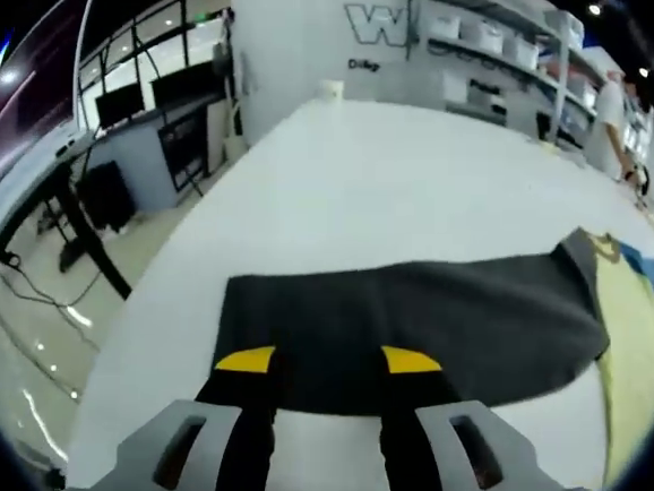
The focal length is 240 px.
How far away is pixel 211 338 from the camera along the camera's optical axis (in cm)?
16.1

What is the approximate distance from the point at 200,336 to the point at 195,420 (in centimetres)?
12.9

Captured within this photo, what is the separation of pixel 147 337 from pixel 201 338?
5.2 cm

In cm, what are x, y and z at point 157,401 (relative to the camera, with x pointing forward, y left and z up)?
(11.4, 12.2, -11.3)

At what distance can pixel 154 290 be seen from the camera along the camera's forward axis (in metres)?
0.179

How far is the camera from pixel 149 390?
117 millimetres

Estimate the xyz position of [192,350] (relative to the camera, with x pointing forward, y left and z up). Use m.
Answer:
(0.150, 0.102, -0.080)

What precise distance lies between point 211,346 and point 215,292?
5.1 cm

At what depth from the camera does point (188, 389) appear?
5.04 inches

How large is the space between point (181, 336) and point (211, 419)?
137 millimetres

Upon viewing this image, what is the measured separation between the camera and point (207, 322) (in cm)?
16.9

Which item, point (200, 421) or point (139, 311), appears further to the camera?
point (139, 311)

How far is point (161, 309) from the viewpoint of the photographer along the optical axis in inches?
6.59

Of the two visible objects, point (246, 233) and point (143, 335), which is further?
point (246, 233)

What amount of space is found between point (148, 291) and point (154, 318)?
0.031 m

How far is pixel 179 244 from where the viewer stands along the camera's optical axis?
0.221m

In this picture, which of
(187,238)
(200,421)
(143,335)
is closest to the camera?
(200,421)

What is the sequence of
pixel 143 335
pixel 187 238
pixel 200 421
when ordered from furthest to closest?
pixel 187 238 → pixel 143 335 → pixel 200 421

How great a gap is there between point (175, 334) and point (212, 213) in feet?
0.502

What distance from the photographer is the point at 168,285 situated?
185mm

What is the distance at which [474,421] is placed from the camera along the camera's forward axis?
0.047 metres

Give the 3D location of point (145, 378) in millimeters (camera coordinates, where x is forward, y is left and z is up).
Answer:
(123, 138, -101)
